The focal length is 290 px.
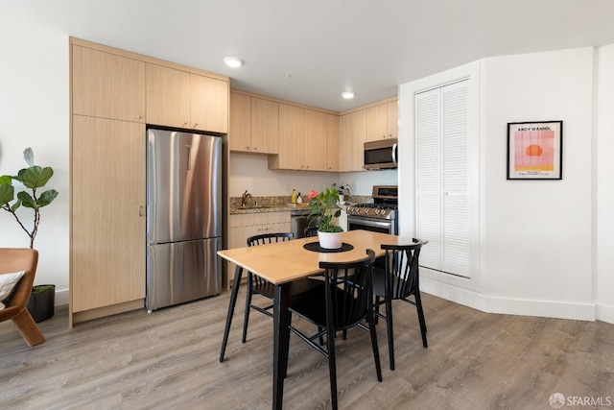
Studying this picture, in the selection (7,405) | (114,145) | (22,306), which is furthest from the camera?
(114,145)

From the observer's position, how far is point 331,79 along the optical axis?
11.0 feet

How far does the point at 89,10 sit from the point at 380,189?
3.65 meters

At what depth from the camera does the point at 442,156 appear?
3193 mm

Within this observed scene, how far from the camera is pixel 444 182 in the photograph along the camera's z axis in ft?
10.5

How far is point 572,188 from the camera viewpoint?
2.64 meters

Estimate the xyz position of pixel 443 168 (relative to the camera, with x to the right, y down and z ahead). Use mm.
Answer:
(1511, -403, 3191)

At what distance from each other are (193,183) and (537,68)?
350 cm

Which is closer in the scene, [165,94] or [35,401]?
[35,401]

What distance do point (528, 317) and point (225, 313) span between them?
9.48ft

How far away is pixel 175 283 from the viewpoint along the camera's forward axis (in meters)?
2.94

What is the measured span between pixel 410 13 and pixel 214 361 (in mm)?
2858

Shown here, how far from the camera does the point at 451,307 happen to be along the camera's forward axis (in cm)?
295

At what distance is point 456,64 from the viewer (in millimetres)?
2967

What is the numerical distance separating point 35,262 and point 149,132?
138 cm

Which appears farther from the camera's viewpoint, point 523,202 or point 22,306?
point 523,202

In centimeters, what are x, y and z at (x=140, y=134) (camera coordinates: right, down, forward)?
(-159, -67, 276)

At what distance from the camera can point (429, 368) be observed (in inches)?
77.1

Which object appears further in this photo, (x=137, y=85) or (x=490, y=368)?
(x=137, y=85)

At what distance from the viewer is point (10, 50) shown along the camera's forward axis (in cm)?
271

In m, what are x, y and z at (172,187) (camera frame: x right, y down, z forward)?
(-1.34, -0.17, 2.87)

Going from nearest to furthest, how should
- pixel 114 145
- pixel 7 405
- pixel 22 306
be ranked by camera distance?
pixel 7 405 → pixel 22 306 → pixel 114 145

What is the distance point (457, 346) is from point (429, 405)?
0.76 meters
